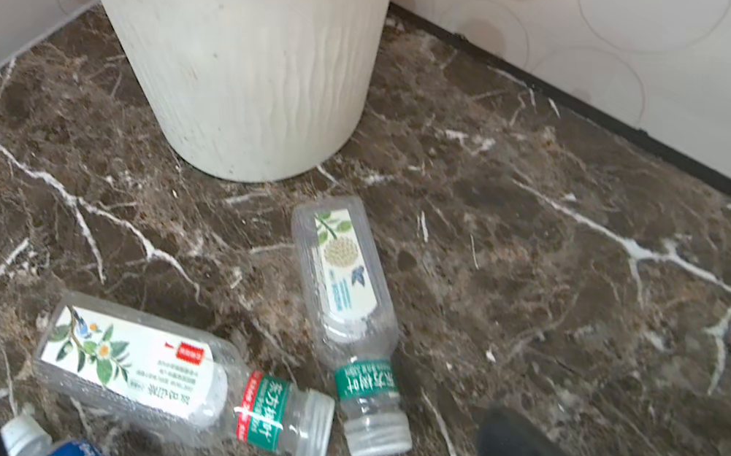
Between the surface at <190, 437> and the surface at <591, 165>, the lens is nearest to the surface at <190, 437>.
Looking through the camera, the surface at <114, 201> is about forty-two centimetres away.
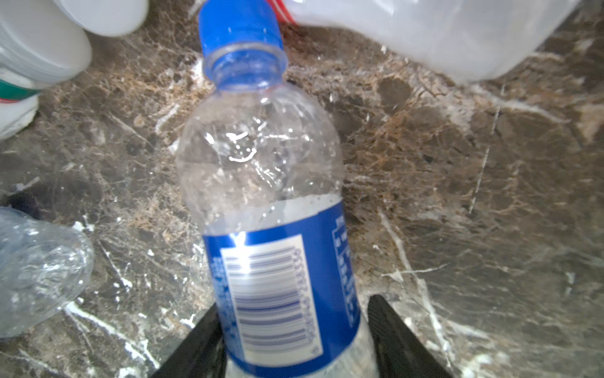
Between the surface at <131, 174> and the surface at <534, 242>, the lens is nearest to the surface at <534, 242>.
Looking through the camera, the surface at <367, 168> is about eleven centimetres away.
